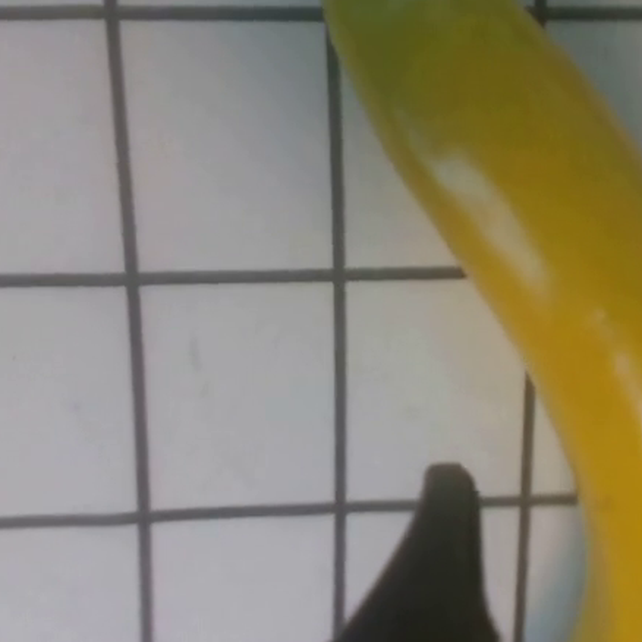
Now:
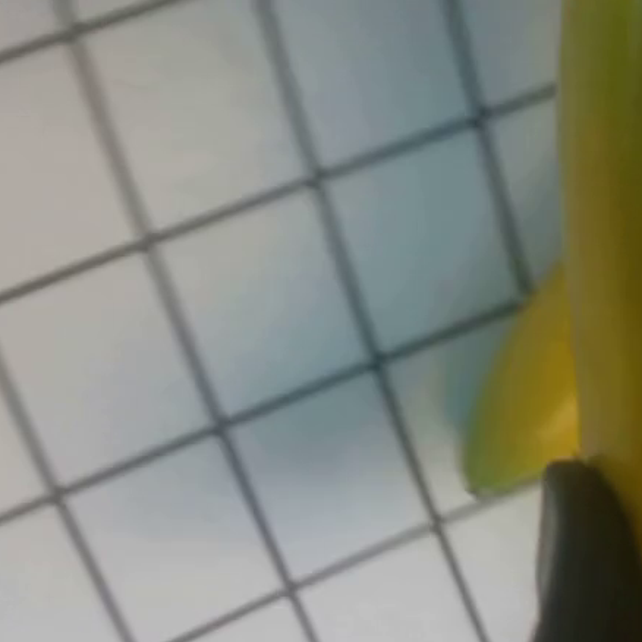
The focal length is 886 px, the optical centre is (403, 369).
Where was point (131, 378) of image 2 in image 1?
[468, 428]
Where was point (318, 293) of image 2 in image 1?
out of view
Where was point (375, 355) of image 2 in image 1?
out of view
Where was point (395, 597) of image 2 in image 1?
out of view
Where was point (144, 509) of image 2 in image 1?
hidden
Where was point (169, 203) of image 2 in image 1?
hidden
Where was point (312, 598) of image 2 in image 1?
out of view
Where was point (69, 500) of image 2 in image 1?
[347, 523]
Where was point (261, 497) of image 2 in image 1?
[525, 596]
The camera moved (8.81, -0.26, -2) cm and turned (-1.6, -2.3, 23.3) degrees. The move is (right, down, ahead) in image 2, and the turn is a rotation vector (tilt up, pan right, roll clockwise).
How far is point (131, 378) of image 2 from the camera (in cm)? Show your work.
In image 1: (468, 428)
Lens distortion: small
Corrected for the turn = (468, 428) rotated by (1.6, 2.3, -23.3) degrees = (516, 366)
Disparity in x = 516 - 131 = 385 px
Pixels from centre = 516 - 403 = 113 px
Depth = (focal length · move right - pixels from centre · move ahead) / disparity = (886 · 8.81 - 113 · (-2)) / 385 = (7805.66 - (-226)) / 385 = 8031.66 / 385 = 20.9 cm
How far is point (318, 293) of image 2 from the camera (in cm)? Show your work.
In image 1: out of view, so can't triangulate
Estimated depth ≈ 21.8 cm
